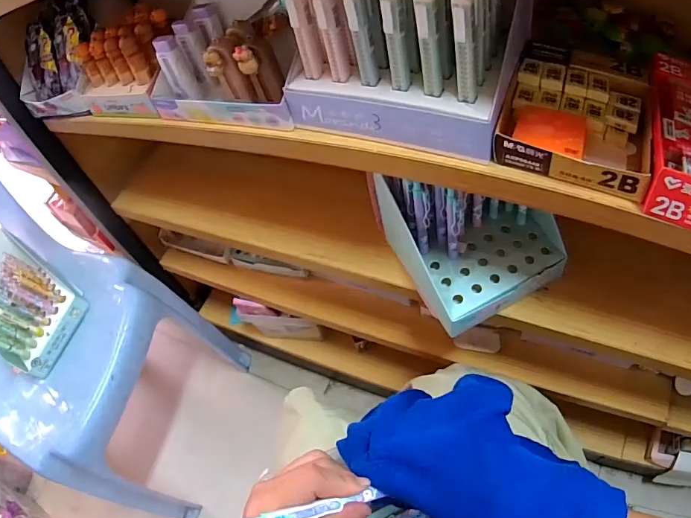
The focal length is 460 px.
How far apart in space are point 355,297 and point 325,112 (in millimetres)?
429

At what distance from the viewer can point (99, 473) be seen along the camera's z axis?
0.59 m

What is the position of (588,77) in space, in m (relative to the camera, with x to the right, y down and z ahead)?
(0.193, -0.148, 0.310)

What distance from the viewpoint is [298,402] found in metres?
0.53

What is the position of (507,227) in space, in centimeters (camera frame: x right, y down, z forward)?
(17.4, -3.6, 47.3)

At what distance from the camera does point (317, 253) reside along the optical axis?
0.57 meters

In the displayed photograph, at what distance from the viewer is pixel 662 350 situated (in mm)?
407

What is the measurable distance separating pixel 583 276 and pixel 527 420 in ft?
0.57

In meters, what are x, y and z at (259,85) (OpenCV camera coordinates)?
(-0.073, -0.148, 0.366)

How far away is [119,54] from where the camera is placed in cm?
39.7

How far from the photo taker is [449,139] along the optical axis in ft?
1.00

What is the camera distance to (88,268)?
724 millimetres

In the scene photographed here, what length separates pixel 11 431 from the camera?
561mm

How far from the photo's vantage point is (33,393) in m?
0.60
